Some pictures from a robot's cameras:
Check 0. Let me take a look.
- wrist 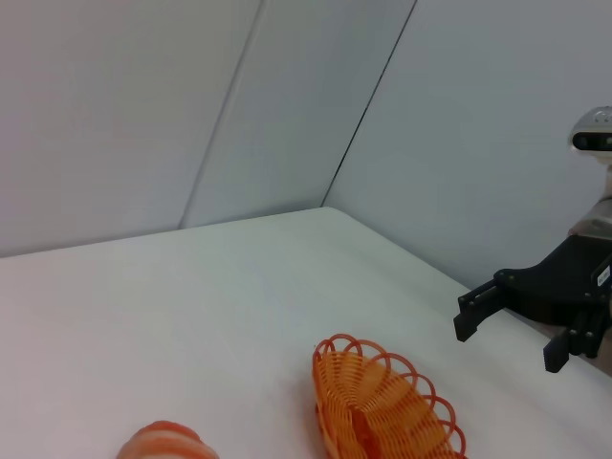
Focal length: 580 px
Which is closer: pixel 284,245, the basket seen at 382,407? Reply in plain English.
The basket seen at 382,407 is nearer the lens.

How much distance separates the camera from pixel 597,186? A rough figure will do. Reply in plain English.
Maybe 816 mm.

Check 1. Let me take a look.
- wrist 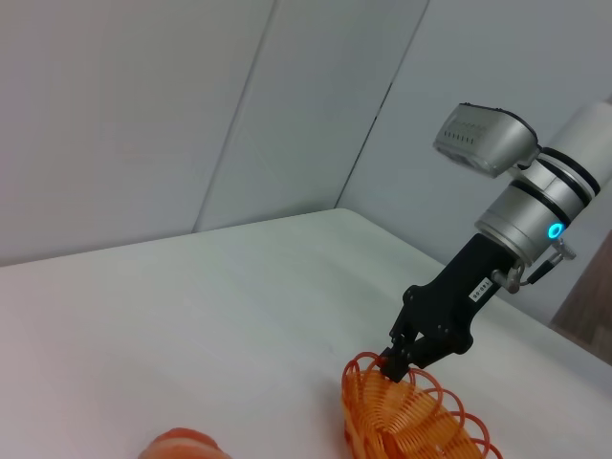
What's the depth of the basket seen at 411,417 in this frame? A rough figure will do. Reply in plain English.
465 mm, roughly.

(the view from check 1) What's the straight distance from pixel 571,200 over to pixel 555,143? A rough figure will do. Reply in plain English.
Straight line: 48 mm.

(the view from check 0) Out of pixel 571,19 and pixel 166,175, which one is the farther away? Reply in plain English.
Pixel 571,19 is more distant.

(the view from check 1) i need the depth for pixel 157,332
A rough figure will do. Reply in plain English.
Close to 483 mm.

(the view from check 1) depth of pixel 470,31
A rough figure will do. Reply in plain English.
Depth: 865 mm.

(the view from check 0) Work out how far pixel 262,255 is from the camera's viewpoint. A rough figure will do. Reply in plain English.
Its depth is about 712 mm.

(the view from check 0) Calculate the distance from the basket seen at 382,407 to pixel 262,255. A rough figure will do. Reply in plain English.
Estimated: 283 mm.

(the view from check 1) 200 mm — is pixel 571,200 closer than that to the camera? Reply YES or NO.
NO.

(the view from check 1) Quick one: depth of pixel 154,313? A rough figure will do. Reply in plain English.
I'd say 506 mm.

